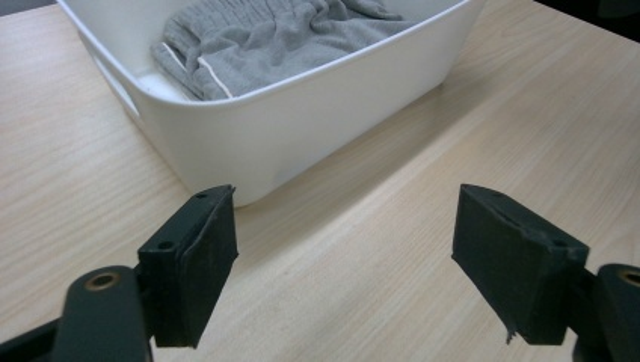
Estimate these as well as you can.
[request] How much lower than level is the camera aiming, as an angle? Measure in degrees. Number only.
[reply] 52
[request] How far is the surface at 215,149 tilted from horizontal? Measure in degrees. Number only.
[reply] 82
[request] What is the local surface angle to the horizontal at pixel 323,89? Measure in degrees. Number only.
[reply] 83
